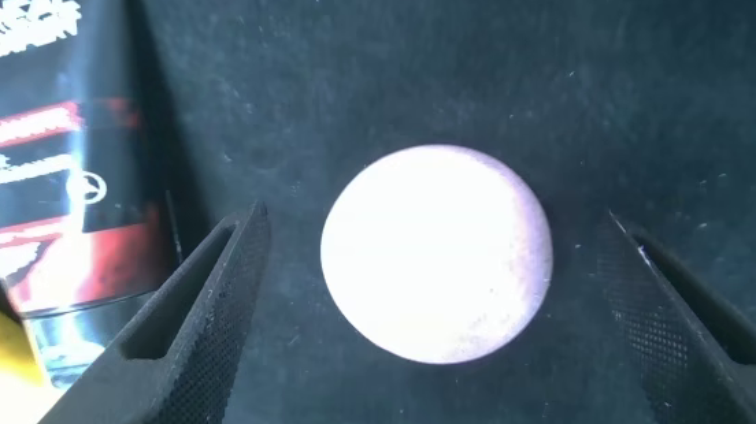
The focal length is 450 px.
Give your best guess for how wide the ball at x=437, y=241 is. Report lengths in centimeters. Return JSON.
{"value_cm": 6.5}
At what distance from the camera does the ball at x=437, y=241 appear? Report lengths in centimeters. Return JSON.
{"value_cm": 11.1}
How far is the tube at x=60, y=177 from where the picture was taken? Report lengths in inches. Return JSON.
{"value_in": 4.9}
